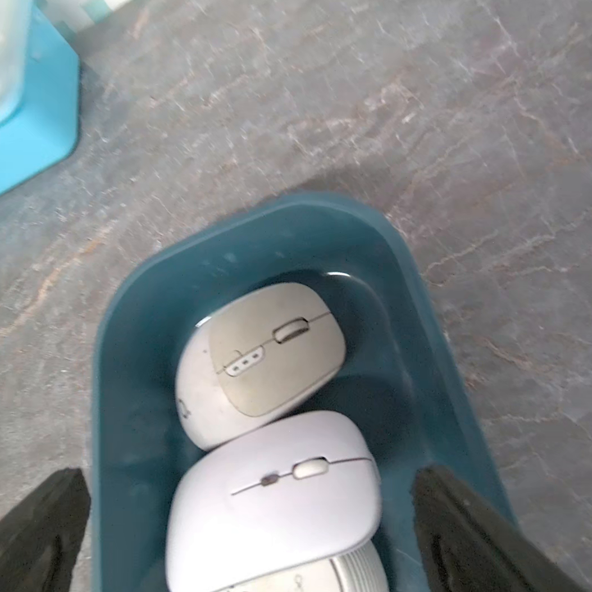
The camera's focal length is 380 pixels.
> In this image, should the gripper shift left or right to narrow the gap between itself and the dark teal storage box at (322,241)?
right
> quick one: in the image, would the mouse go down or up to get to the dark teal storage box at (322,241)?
up
